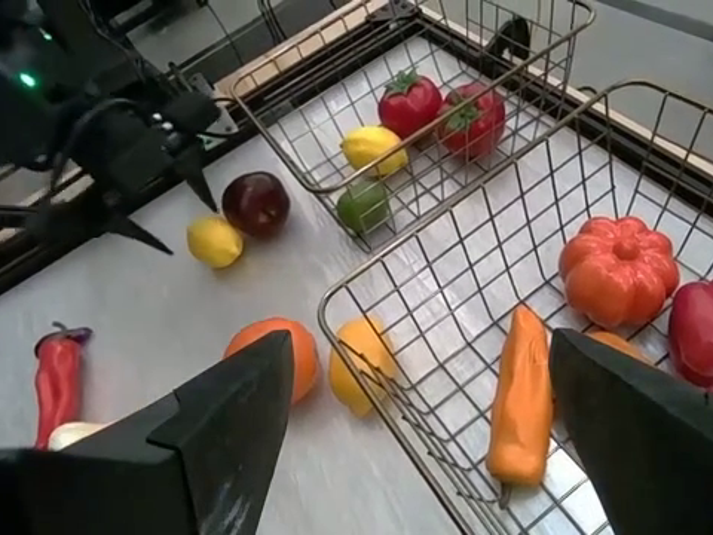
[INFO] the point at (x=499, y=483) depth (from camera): 12.8in.
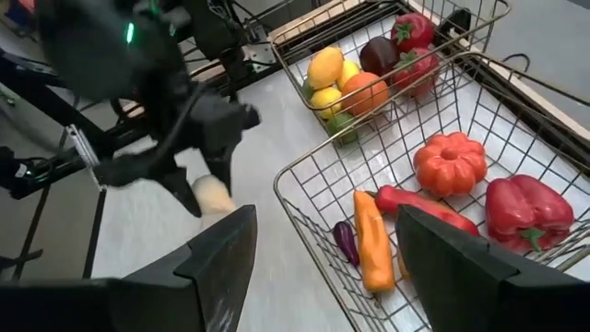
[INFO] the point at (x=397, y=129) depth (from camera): 18.5in.
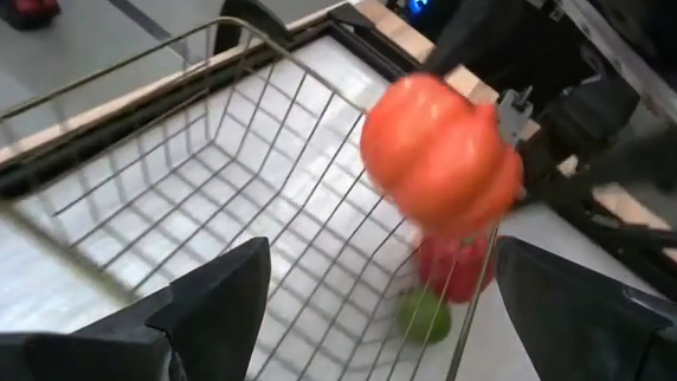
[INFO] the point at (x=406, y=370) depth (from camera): 13.2in.
